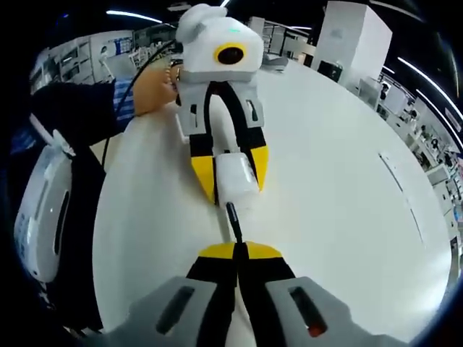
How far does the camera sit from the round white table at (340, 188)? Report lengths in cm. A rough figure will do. 19 cm
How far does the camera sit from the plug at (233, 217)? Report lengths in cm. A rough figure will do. 13 cm
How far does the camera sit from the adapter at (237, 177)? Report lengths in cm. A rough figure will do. 14 cm
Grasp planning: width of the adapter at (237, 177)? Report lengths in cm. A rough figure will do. 4 cm
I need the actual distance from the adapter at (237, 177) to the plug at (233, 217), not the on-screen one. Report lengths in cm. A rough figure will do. 4 cm
